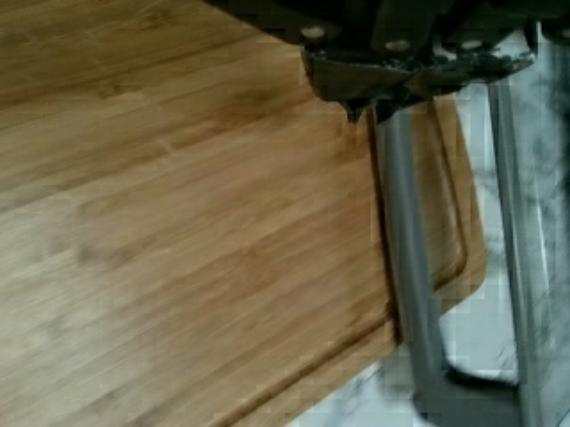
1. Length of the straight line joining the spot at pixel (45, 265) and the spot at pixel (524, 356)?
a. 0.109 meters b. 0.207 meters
b
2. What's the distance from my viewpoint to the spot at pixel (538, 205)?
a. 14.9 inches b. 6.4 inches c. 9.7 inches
a
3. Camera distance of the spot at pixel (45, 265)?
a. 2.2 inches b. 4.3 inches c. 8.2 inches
c
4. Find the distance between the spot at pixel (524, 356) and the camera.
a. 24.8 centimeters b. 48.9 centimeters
a
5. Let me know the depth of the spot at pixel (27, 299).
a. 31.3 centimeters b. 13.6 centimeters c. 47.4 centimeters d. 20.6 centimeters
d
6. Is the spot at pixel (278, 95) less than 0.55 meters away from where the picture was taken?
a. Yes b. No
a
